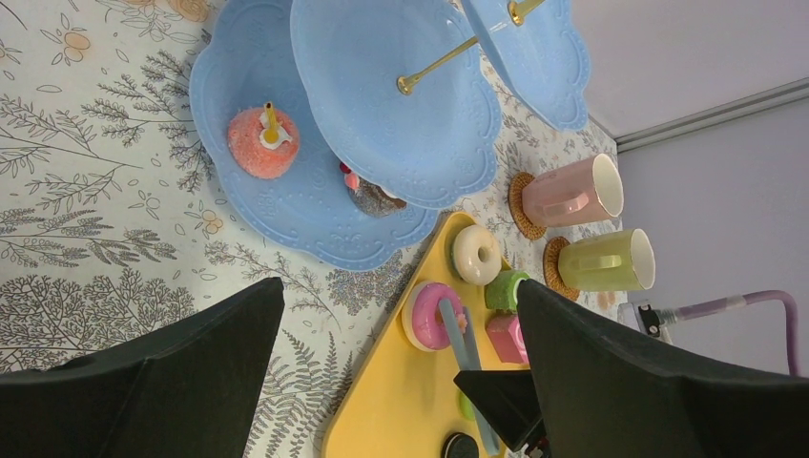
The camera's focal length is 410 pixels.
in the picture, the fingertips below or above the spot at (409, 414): above
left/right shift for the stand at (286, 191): 3.9 inches to the left
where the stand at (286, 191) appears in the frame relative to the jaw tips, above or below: above
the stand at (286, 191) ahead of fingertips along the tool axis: 6.5 inches
